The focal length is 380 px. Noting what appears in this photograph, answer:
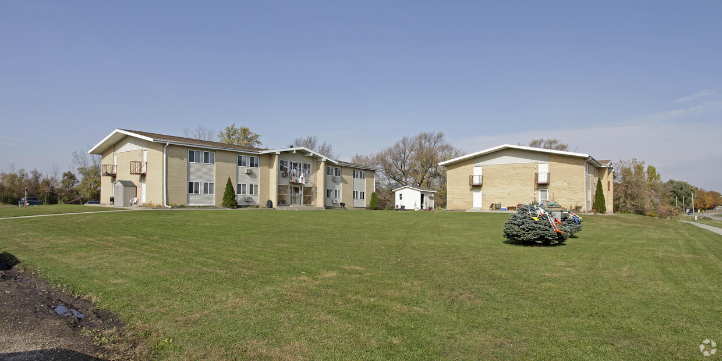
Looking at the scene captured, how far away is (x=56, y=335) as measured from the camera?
4.50 metres

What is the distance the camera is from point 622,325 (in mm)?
4930

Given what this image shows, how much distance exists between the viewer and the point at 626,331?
4.71m

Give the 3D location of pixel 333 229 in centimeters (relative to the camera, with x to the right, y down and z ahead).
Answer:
(-122, 215, 1684)

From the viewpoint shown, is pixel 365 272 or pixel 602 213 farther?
pixel 602 213

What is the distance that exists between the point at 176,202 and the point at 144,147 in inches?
243

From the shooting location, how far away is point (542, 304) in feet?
19.1

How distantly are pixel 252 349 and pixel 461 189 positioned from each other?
3932 cm

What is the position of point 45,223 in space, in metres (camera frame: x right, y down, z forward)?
(-13.33, 1.82, 16.17)

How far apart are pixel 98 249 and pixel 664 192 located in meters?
89.8

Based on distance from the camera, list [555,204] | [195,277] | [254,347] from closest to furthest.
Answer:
[254,347] → [195,277] → [555,204]

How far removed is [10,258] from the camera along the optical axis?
29.6ft

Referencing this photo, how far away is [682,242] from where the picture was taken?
13258mm

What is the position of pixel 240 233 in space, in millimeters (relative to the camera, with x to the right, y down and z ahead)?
(-4453, 1984, 14164)

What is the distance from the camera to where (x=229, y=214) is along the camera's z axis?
24.2 metres

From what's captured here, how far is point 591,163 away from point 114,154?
47361 mm

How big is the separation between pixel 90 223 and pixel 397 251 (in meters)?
13.7

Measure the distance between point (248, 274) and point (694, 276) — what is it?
8.96 metres

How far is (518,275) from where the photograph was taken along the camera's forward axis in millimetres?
7945

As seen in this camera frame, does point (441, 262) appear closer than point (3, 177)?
Yes

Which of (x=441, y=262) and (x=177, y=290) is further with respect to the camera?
(x=441, y=262)

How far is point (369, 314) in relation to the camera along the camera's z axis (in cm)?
534

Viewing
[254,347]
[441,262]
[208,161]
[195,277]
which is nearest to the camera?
[254,347]
